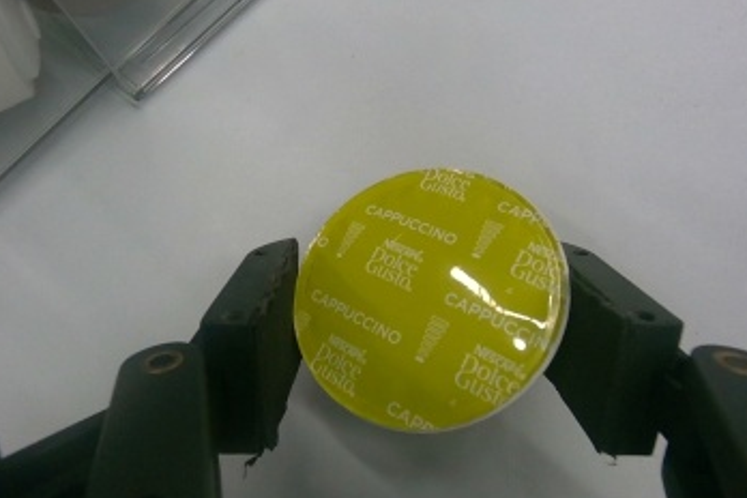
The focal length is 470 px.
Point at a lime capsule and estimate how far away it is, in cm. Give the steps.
Pixel: (430, 303)
Edge pixels: (295, 300), (567, 300)
Span in pixels = 567 - 295 = 272 px
Physical span ≈ 4.8 cm
Distance = focal length * physical span / span in pixels = 470 * 4.8 / 272 = 8.3 cm
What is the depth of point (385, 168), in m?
0.14
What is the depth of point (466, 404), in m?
0.07
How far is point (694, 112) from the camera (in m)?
0.14
